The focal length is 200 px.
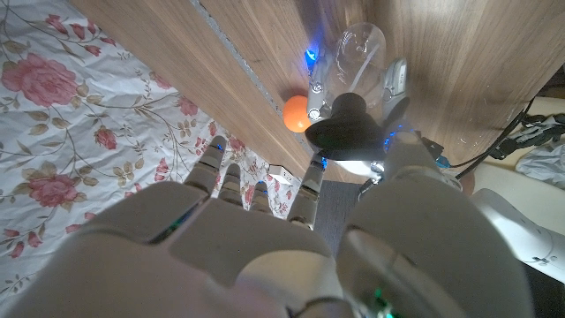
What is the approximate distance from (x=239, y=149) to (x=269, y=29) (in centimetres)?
47.8

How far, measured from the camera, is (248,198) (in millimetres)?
749

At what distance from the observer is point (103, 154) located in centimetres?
41.3

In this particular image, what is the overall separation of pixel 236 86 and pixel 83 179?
35.1 cm

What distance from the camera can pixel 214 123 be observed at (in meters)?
0.647

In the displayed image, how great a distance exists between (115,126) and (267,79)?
13.58 inches

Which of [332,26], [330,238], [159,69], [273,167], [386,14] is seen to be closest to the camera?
[386,14]

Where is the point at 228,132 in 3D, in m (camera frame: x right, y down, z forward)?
(-0.205, -0.108, 0.700)

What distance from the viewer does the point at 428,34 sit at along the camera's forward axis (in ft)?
0.865

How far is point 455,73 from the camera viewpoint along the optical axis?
304 mm

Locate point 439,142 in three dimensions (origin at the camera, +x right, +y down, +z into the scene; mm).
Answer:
(367, -51, 474)

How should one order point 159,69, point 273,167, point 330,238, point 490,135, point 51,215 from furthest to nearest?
1. point 330,238
2. point 273,167
3. point 159,69
4. point 490,135
5. point 51,215

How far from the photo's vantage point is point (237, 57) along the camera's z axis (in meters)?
0.383

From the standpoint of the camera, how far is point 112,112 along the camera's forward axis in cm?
42.7

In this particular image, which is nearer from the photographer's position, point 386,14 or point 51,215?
point 386,14

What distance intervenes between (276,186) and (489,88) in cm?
79.7

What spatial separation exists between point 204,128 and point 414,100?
1.813 feet

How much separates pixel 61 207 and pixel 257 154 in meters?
0.574

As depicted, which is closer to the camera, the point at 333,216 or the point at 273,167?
the point at 273,167

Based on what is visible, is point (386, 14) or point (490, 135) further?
point (490, 135)

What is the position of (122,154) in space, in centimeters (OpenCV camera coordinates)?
(-36.2, -2.4, 43.7)

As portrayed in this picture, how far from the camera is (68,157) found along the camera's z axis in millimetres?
374

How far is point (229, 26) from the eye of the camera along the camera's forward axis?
32.6cm
